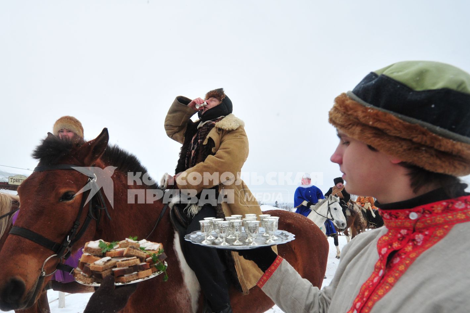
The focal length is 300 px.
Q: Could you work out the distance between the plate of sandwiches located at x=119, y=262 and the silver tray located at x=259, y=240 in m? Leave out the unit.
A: 0.478
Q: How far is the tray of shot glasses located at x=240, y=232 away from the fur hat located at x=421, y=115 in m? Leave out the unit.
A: 0.638
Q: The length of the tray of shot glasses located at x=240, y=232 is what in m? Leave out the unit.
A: 0.383
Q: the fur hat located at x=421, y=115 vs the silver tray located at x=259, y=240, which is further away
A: silver tray
